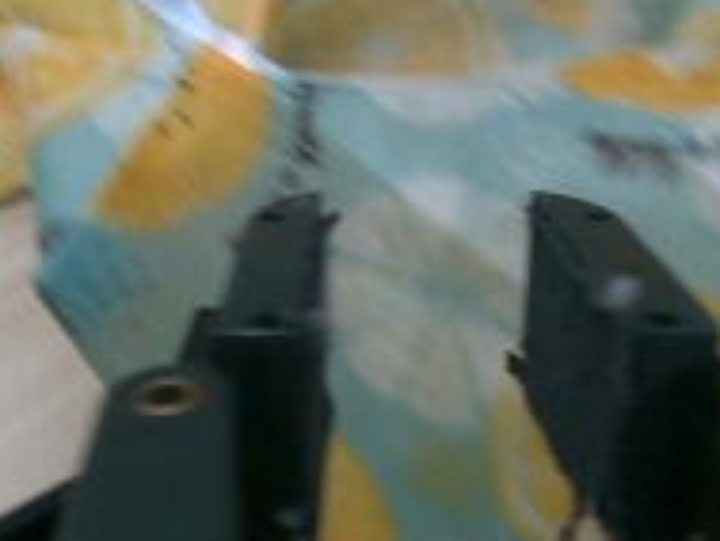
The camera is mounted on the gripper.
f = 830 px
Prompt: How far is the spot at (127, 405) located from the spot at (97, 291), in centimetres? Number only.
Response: 6.0

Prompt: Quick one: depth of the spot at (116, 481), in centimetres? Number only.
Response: 6.2

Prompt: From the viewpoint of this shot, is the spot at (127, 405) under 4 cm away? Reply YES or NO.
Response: NO.

